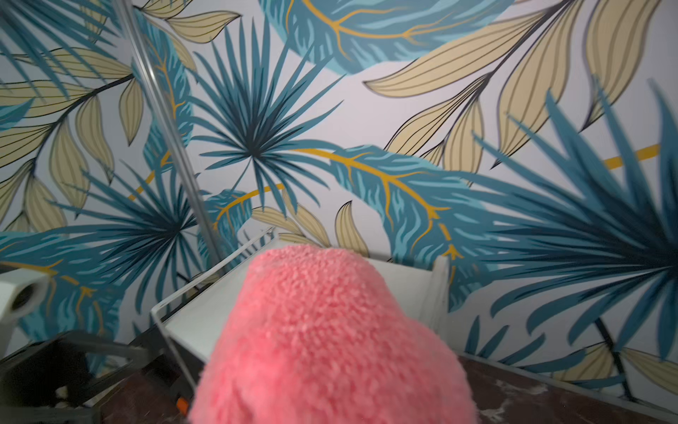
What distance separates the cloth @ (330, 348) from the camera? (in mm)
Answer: 49 mm
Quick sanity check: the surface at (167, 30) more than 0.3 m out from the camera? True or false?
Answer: true
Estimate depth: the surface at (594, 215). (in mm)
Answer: 377 mm
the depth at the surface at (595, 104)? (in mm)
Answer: 332 mm
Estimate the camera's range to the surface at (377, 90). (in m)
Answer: 0.457 m
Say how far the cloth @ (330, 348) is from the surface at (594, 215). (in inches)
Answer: 20.8 in
